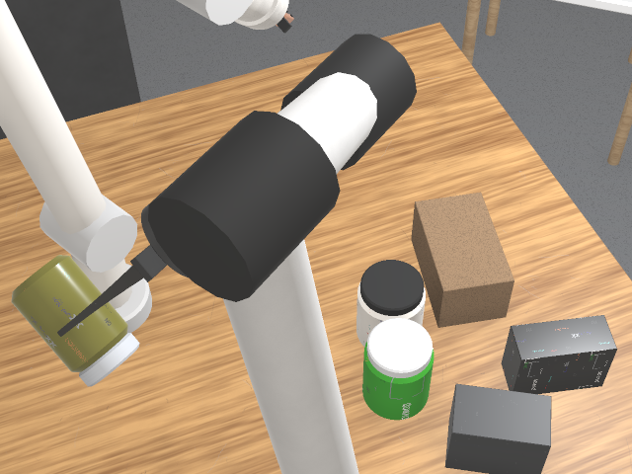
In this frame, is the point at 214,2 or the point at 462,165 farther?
the point at 462,165

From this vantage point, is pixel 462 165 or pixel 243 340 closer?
pixel 243 340

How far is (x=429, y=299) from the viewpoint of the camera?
1279 mm

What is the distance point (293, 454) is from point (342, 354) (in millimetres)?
584

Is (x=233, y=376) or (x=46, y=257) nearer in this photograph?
(x=233, y=376)

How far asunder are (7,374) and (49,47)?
103.0cm

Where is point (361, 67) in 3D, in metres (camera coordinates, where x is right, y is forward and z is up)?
(0.033, 0.698, 0.121)

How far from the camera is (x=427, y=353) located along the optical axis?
109.9cm

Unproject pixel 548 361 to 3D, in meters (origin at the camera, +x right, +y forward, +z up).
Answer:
(0.268, 1.130, -0.144)

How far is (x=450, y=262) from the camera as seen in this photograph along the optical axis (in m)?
1.216

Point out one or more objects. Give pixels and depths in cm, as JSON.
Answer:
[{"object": "jar", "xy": [62, 304], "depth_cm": 79.0}]

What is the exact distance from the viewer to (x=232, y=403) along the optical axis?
1.186m

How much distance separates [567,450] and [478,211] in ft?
1.048

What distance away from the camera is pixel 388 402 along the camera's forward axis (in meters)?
1.133

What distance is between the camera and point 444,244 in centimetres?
123.4

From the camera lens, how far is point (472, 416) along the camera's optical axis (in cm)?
107.5

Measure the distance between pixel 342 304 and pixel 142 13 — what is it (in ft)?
5.537

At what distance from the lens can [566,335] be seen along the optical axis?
1140mm
